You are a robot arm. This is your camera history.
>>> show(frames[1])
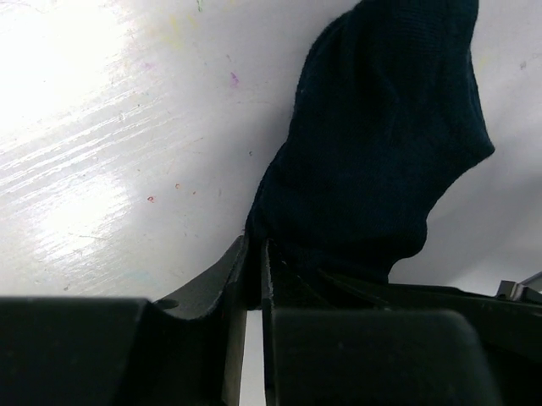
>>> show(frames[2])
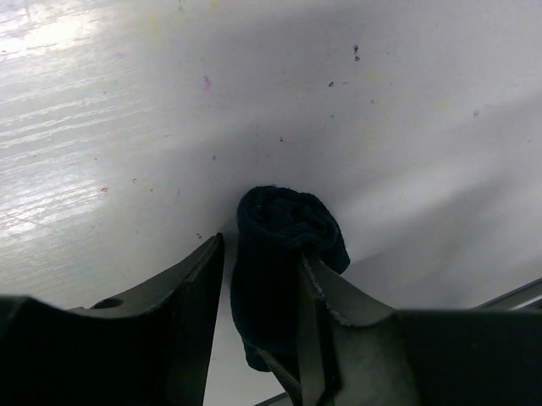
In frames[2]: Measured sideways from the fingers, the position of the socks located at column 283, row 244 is 12 mm right.
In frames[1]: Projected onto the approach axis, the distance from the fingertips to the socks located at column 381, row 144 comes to 29 mm.
